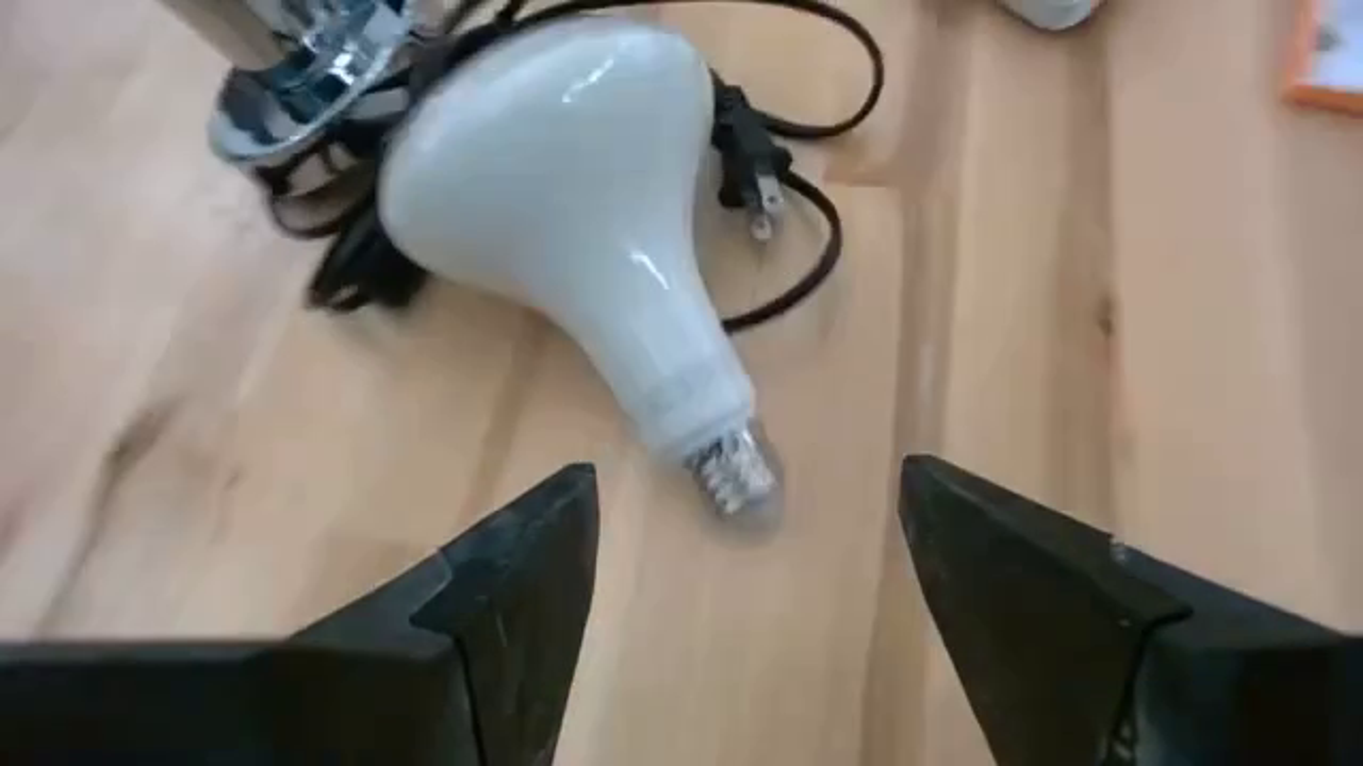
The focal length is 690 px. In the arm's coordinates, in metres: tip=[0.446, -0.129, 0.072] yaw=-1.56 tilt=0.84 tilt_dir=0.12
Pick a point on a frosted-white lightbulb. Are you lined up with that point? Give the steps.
Frosted-white lightbulb: pixel (567, 147)
Spot straight below the gripper: (755, 587)
Error right in the image ≈ -0.038 m
Error up in the image ≈ 0.091 m
Image right, in the arm's axes = (cos(yaw), sin(yaw)) = (cos(-1.56), sin(-1.56)) = (0.011, -1.000)
Image up, in the arm's axes = (-sin(yaw), cos(yaw)) = (1.000, 0.011)
Move = error right · image right + error up · image up = -0.038 · (0.011, -1.000) + 0.091 · (1.000, 0.011) = (0.091, 0.039) m
Target = tip + move = (0.446, -0.129) + (0.091, 0.039) = (0.537, -0.090) m
Distance to move = √(0.091² + 0.039²) = 0.099 m
Lined up (within 0.02 m)? 0.099 ≥ 0.02, so no
